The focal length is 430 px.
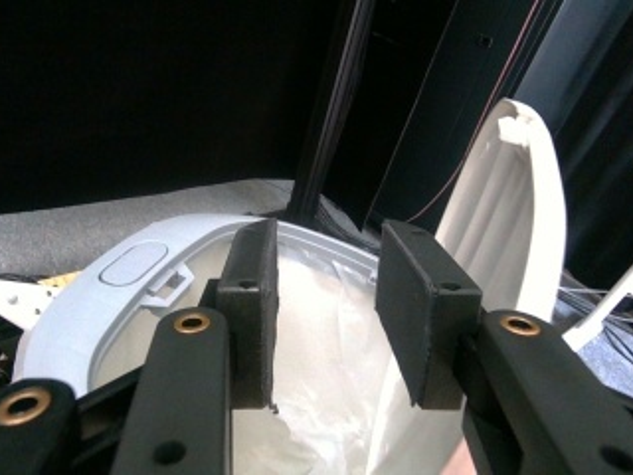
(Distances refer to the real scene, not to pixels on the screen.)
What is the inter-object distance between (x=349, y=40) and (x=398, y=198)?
2.115ft

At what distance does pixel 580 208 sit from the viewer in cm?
191.6

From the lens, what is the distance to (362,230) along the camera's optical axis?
1848 mm

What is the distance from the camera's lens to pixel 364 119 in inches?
63.42

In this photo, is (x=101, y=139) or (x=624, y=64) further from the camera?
(x=624, y=64)

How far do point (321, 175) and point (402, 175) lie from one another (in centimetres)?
32.2

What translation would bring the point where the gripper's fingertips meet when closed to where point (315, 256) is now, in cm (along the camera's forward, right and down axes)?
(17.0, -0.2, 0.6)

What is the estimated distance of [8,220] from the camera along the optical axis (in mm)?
1382

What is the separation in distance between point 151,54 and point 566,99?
1.53m

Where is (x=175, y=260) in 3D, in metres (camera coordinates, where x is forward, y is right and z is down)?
(0.224, -0.075, 0.012)

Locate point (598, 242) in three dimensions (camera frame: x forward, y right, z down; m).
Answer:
(1.897, 1.188, 0.021)

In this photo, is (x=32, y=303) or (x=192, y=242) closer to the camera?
(x=192, y=242)

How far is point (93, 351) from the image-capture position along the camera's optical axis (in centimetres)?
16.6

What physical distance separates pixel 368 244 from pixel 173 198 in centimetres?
82.4

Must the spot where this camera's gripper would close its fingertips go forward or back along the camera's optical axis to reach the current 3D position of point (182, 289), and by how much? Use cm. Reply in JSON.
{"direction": "forward", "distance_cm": 10.3}

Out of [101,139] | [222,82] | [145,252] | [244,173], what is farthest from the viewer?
[244,173]

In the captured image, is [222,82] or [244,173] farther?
[244,173]

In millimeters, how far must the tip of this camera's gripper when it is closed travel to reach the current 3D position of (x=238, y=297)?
42

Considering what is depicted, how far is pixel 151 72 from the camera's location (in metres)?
1.21

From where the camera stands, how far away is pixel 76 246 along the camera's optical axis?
1.38m

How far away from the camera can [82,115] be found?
1.16 meters

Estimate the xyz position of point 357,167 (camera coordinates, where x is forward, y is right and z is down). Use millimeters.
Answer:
(1698, 155, -275)

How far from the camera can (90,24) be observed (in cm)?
103.8

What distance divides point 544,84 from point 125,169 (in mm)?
1418

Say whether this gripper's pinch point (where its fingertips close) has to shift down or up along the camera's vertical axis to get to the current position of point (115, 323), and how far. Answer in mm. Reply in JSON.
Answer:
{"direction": "down", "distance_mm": 31}

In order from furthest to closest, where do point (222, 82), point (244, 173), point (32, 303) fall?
point (244, 173) > point (222, 82) > point (32, 303)

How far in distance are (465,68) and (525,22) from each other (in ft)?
0.69
